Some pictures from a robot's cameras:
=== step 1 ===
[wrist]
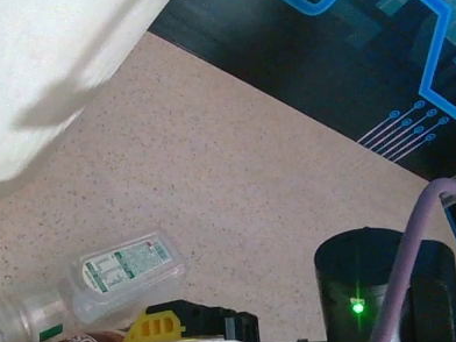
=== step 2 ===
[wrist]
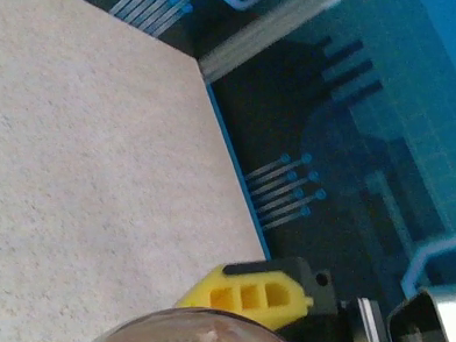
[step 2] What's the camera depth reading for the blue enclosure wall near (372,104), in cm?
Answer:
82.6
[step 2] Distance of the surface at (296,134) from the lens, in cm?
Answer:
89.3
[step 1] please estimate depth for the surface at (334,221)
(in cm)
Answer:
70.0
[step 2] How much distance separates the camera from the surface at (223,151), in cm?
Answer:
89.8
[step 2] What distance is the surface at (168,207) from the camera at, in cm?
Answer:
65.6
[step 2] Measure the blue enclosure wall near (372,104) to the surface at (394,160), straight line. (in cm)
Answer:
10.8
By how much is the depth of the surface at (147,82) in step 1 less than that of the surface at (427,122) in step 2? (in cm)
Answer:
17.2
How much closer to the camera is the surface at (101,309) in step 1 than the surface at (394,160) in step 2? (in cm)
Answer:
46.7
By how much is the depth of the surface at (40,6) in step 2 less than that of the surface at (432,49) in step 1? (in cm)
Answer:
13.9
